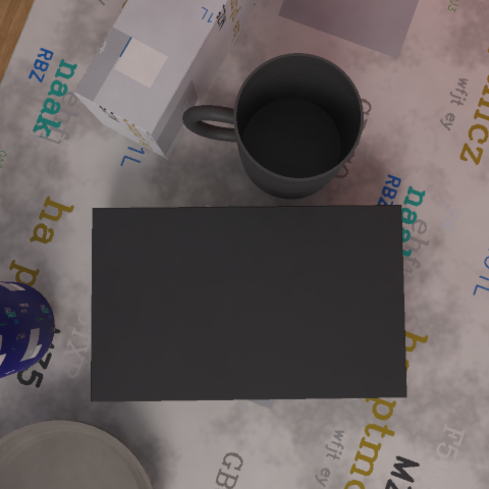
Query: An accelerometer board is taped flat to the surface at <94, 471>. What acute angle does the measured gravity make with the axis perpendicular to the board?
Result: 0 degrees
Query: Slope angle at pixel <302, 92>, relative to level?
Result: 88 degrees
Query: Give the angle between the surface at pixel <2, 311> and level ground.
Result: 90 degrees
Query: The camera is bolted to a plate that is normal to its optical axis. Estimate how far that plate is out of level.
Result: 4 degrees
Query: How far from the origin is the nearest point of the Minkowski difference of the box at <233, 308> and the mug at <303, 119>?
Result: 1 centimetre
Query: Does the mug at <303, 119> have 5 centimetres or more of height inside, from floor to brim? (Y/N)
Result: Y
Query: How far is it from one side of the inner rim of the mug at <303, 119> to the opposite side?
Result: 8 centimetres
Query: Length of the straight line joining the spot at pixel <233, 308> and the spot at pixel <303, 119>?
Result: 15 centimetres
